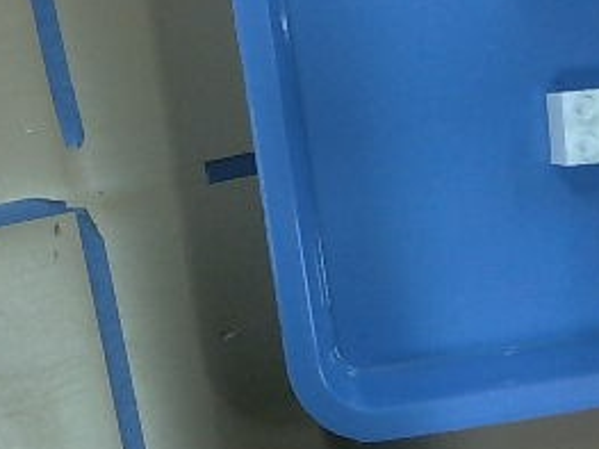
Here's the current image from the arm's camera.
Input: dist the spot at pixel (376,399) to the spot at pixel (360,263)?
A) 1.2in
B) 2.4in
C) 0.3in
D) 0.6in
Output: B) 2.4in
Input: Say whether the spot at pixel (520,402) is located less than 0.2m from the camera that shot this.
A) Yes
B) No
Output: B) No
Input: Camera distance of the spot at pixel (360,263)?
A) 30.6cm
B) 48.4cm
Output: B) 48.4cm
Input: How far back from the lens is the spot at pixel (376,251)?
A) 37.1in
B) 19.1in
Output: B) 19.1in
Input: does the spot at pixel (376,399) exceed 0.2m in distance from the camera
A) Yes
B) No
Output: A) Yes
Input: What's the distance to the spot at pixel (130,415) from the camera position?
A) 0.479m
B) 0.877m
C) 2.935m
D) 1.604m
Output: A) 0.479m
